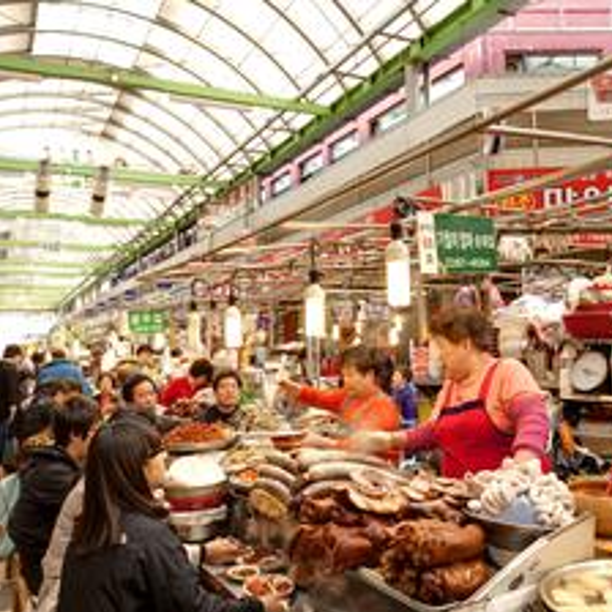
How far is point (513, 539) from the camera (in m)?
1.994
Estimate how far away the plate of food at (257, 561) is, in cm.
293.2
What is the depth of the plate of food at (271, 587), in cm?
257.2
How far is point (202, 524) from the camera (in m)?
3.189
